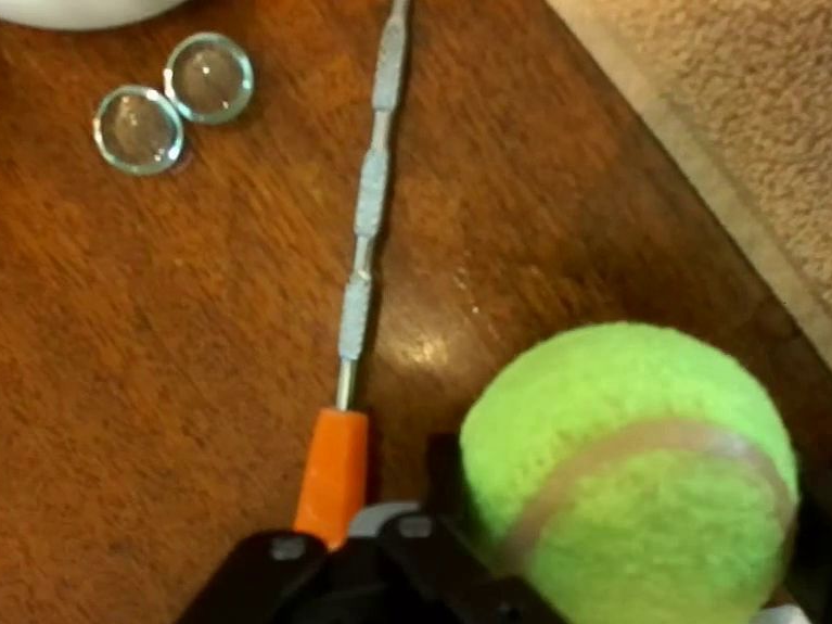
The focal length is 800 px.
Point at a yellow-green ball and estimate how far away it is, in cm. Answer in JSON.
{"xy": [653, 562], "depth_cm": 13.2}
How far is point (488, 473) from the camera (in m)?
0.137
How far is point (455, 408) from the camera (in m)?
0.183
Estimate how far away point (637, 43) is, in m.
0.167
